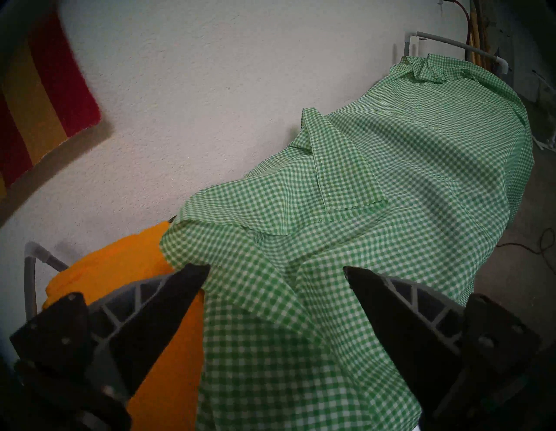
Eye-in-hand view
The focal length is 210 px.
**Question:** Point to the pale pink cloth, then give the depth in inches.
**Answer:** I can't answer that: there isn't a pale pink cloth in the photo.

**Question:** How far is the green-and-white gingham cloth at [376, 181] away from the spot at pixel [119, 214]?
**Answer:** ~13.6 in

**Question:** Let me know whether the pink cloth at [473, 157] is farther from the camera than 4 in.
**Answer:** I can't tell, because I don't see any pink cloth.

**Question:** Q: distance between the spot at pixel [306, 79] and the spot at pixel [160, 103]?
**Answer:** ~10.6 in

